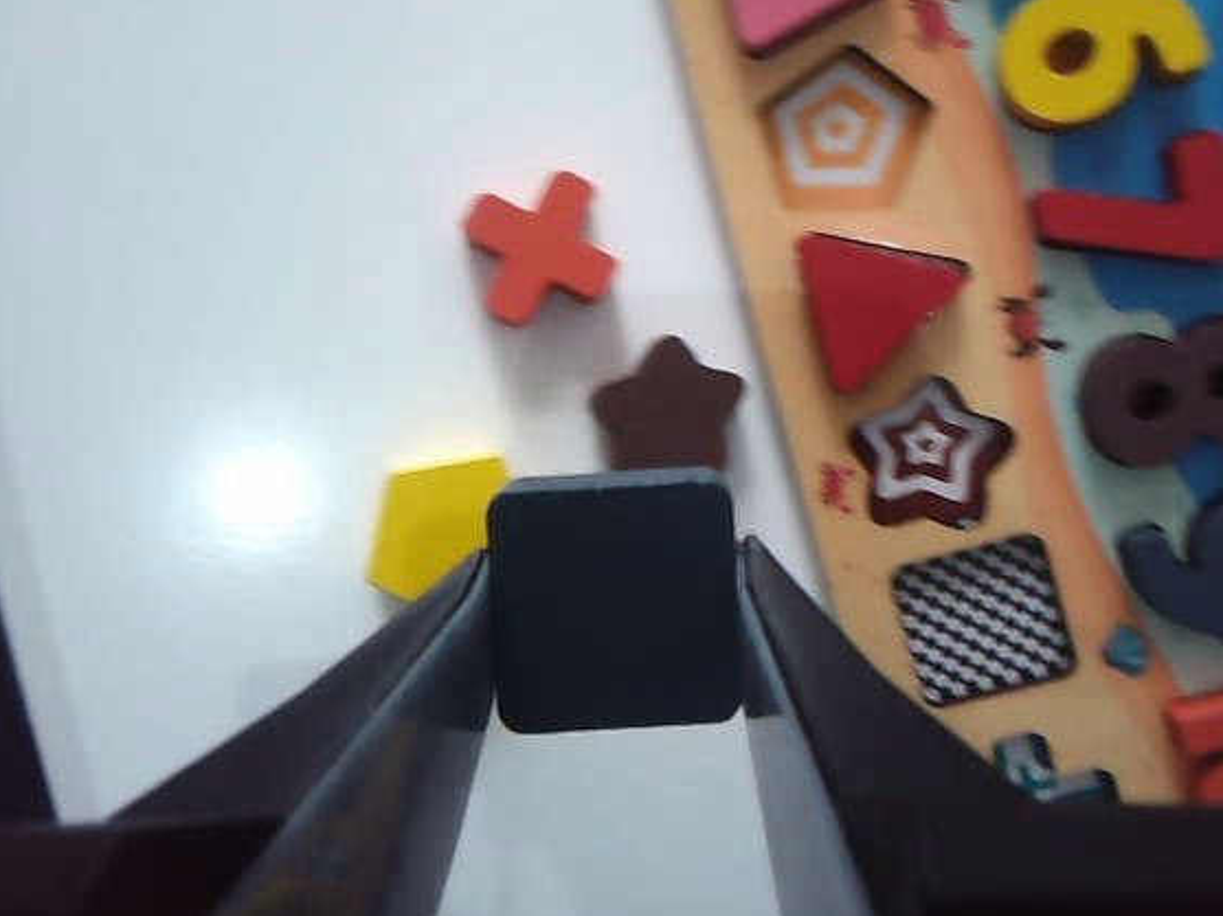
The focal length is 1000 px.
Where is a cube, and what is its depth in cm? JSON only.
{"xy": [615, 598], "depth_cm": 10.9}
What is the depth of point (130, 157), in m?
0.219
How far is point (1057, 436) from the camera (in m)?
0.227
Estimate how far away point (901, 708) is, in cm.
7.3
